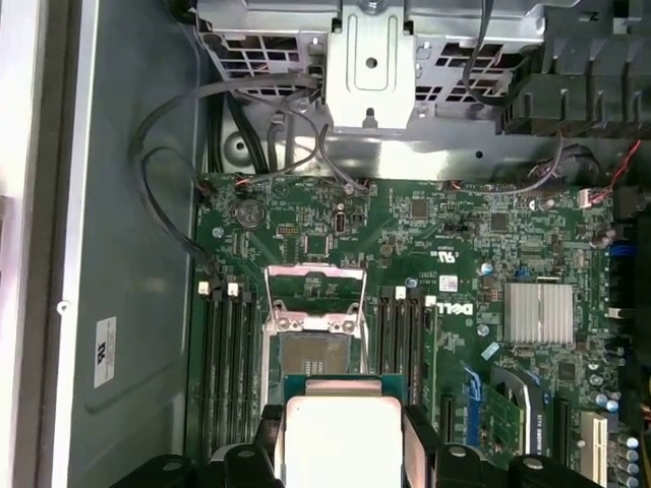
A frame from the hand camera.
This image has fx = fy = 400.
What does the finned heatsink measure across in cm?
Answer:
4.5
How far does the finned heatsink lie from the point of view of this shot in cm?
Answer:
27.6
